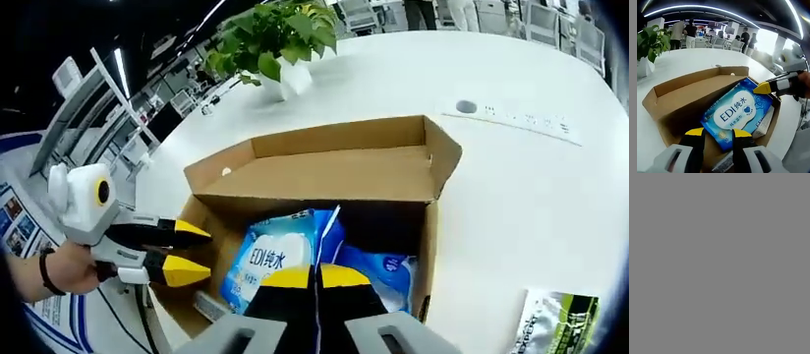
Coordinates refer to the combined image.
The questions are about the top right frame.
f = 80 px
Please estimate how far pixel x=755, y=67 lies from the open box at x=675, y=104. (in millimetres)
733

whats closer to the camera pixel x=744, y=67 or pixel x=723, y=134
pixel x=723, y=134

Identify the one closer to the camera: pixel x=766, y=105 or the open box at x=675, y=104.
open box at x=675, y=104

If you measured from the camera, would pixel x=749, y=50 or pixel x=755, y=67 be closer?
pixel x=755, y=67

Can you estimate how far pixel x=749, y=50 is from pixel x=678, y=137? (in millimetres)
3726

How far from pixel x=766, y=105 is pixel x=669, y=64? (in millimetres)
557

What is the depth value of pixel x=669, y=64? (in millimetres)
399

